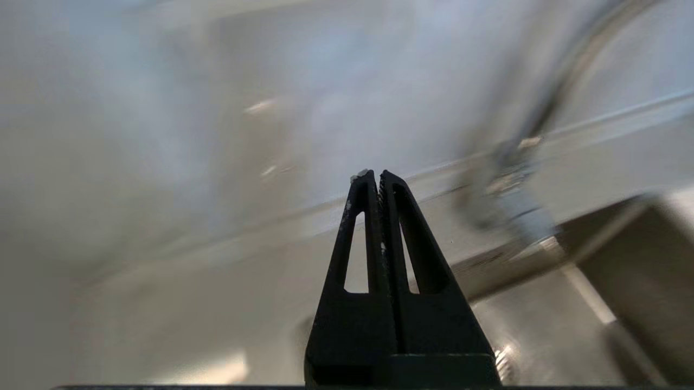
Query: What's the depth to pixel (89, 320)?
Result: about 39.1 centimeters
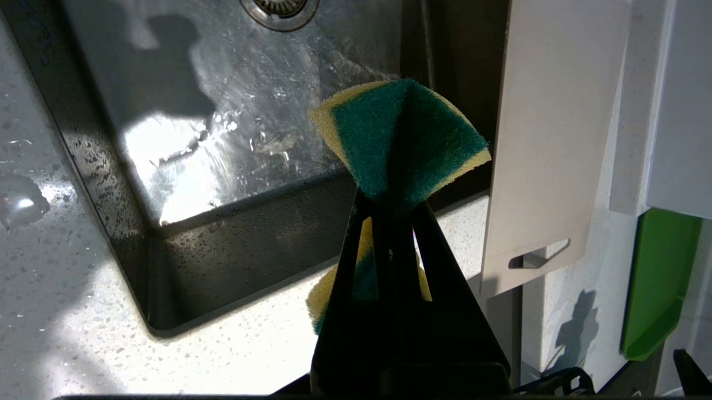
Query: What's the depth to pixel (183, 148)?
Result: about 43.7 centimeters
